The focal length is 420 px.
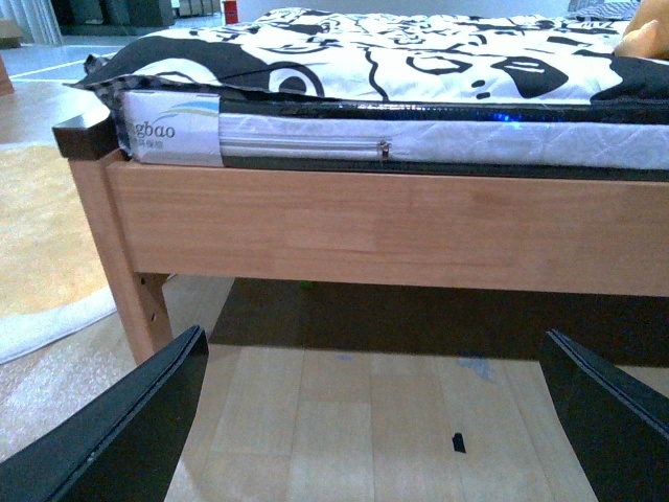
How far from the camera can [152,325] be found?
24.83 inches

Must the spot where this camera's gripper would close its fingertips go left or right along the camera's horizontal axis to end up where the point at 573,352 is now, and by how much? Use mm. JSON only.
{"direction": "right", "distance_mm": 42}

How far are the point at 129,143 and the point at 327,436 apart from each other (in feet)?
1.685

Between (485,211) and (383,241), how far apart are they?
0.134 meters

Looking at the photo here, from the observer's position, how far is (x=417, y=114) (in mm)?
478

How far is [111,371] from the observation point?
0.781 meters

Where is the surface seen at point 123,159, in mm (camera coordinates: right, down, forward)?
(-269, -125, 531)

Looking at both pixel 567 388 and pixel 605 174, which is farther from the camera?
pixel 605 174

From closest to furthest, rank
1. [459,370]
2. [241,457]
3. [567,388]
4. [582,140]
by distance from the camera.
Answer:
[567,388], [582,140], [241,457], [459,370]

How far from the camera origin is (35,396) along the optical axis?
0.714 metres

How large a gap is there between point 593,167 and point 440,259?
211mm

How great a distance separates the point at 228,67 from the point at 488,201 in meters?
0.357

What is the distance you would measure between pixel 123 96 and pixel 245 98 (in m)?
0.144

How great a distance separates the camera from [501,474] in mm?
606

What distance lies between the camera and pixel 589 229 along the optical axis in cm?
52.6

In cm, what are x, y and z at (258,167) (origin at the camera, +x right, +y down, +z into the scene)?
(-9.2, -10.9, 51.0)

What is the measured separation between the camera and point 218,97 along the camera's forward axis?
48.3 centimetres

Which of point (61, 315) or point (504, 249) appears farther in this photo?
point (61, 315)

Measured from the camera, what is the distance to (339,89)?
496mm

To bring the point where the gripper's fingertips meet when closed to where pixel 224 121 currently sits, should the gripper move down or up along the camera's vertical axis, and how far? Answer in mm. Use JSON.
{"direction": "up", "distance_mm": 179}

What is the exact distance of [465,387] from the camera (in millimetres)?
772

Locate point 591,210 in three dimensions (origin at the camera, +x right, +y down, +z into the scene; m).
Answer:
(0.318, -0.057, 0.513)

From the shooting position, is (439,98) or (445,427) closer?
(439,98)

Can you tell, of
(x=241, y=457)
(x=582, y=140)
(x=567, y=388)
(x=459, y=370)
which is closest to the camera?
(x=567, y=388)

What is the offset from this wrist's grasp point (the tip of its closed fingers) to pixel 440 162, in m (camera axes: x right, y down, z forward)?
(0.119, -0.135, 0.398)

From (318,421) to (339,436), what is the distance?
0.143ft

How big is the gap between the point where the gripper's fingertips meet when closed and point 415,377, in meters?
0.736
